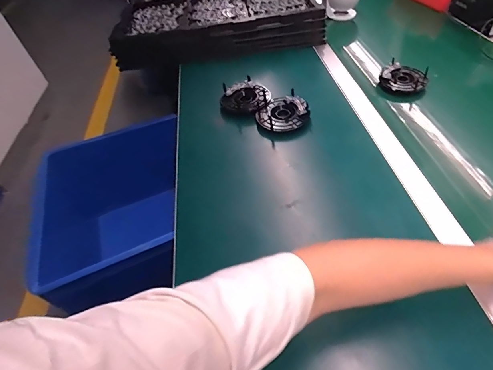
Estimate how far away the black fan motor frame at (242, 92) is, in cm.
64.8
